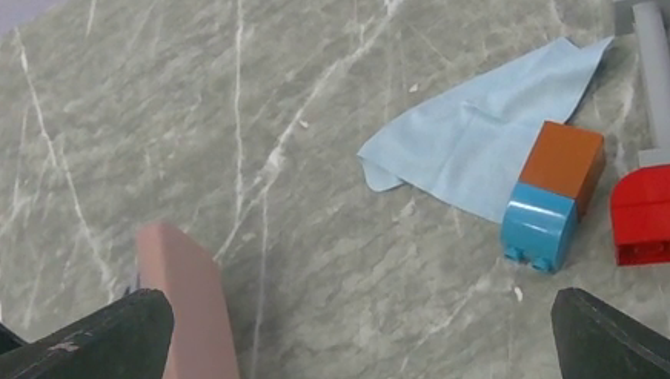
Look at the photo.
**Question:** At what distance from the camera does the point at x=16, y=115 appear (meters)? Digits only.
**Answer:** 0.578

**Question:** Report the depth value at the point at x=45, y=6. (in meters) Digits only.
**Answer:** 0.629

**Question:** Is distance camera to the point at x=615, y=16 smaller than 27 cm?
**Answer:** No

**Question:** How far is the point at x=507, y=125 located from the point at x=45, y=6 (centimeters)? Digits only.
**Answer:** 45.4

